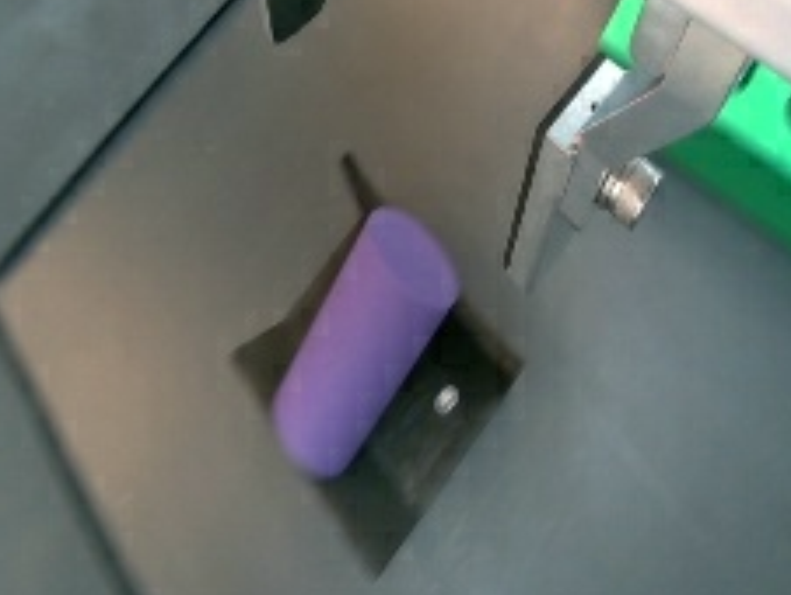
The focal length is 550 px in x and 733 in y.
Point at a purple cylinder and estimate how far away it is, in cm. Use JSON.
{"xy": [390, 295], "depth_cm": 23.7}
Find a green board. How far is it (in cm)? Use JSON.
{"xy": [768, 152], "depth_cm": 27.8}
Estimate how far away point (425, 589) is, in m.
0.298
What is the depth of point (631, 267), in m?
0.322
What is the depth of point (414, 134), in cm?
36.3
